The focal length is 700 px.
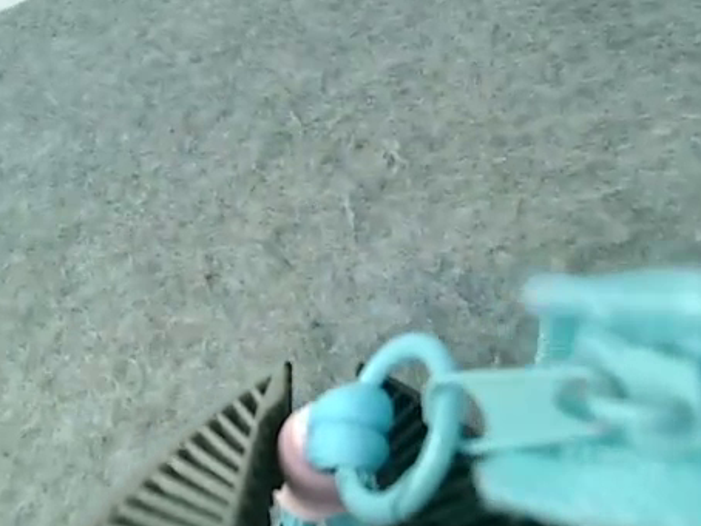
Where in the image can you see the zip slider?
(609,395)

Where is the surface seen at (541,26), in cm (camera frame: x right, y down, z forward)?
(7.0, -8.7, 25.6)

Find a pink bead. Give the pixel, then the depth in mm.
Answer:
(300, 475), 106 mm

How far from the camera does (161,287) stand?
25.1 centimetres

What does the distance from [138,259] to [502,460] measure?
0.643 feet

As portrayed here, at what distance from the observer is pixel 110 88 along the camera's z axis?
301mm

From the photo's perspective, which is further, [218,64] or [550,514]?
[218,64]

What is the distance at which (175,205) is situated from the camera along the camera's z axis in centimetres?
26.5

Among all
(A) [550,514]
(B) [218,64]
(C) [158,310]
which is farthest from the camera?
(B) [218,64]

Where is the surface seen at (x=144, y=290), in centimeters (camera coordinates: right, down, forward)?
(-7.4, 1.0, 25.3)

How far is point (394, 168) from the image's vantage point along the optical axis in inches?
9.68

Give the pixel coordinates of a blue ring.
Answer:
(411,428)

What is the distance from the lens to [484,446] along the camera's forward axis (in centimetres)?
9.2

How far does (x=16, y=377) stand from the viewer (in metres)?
0.25

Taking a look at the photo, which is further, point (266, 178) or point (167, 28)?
point (167, 28)

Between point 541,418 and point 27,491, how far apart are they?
0.20 metres

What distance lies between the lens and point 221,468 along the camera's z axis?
9.7cm

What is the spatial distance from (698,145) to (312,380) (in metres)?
0.14

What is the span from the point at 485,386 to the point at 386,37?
20.6 cm

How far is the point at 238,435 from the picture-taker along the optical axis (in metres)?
0.10
